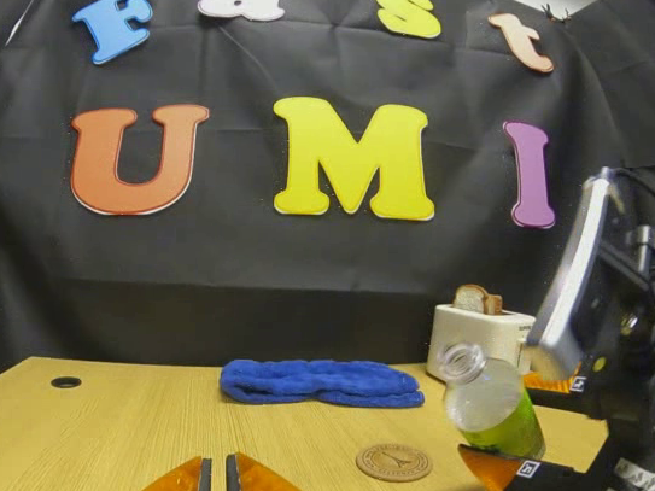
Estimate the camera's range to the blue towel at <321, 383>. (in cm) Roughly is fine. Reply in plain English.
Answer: The blue towel at <321, 383> sits about 57 cm away.
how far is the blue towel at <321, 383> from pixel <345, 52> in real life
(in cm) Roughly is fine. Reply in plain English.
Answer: Roughly 86 cm.
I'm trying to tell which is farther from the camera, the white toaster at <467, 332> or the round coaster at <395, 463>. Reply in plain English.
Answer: That would be the white toaster.
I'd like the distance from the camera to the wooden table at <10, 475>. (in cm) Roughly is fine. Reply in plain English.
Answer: I'd say 21 cm.
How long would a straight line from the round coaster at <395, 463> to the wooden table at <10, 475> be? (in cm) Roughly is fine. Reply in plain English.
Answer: My estimate is 41 cm.
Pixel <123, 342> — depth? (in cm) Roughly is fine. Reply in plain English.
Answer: About 66 cm.
